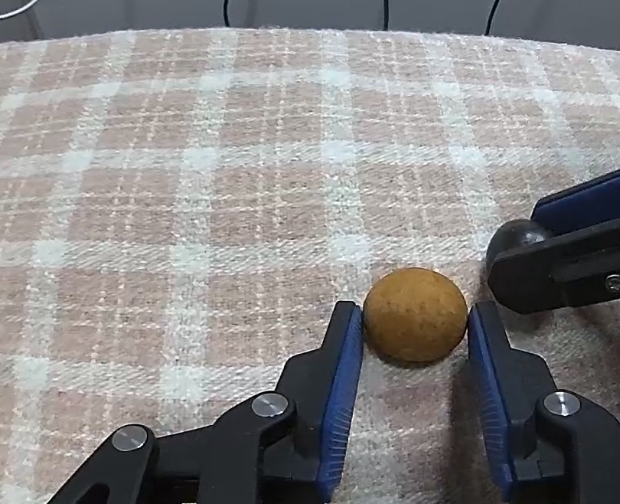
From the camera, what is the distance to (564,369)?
124 mm

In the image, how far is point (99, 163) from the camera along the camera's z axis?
6.13 inches

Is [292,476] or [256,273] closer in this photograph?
[292,476]

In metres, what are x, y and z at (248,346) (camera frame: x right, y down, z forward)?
(-0.017, 0.026, 0.127)

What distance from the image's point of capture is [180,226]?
0.476 feet

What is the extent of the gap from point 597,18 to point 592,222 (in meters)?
0.394

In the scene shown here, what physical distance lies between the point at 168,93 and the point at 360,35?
0.091 metres

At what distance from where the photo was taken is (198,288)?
13.5 centimetres

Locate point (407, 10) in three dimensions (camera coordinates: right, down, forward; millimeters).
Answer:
(81, -217, 378)

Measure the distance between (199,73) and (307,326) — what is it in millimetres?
113

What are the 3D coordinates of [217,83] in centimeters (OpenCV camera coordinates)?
(-3.9, -6.4, 17.6)

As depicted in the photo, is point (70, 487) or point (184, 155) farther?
point (184, 155)

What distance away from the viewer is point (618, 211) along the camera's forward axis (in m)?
0.116

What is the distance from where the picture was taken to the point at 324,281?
138 millimetres

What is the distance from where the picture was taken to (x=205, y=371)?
0.123 meters

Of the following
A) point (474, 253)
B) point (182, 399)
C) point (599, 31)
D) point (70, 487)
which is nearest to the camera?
point (70, 487)

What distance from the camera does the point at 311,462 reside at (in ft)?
0.244

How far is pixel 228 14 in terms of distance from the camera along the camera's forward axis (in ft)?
1.228

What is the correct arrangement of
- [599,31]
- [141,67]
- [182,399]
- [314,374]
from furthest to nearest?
[599,31], [141,67], [182,399], [314,374]

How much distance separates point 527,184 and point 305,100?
0.294ft

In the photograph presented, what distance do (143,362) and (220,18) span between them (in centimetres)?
34.4

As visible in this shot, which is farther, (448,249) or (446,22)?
(446,22)

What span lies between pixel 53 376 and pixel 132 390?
0.026 metres
